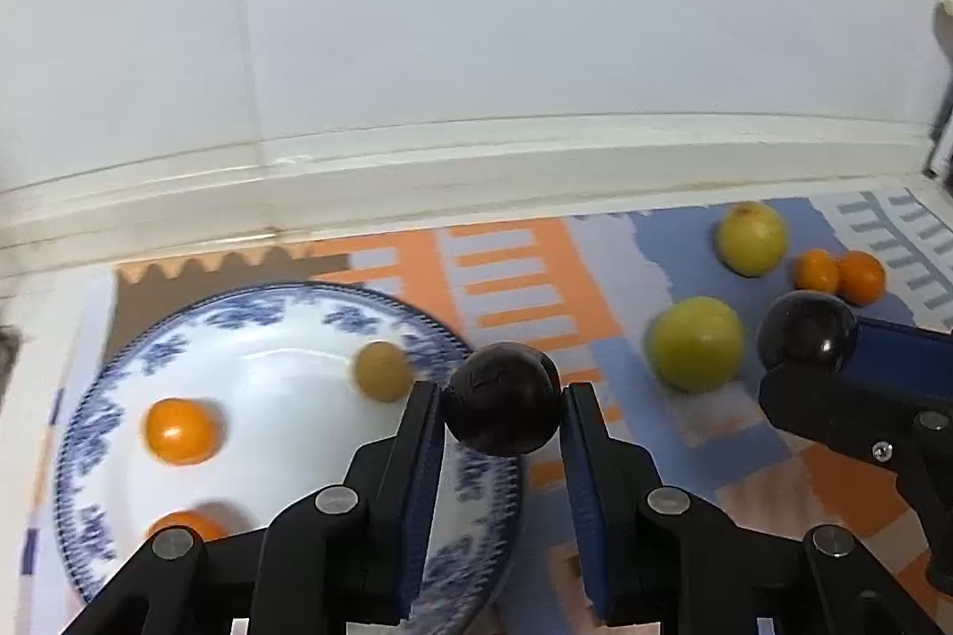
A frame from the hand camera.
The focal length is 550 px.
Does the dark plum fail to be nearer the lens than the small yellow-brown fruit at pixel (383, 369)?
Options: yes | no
no
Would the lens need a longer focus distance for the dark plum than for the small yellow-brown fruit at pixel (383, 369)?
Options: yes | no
no
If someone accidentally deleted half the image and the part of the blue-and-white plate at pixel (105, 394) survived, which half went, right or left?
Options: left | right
right
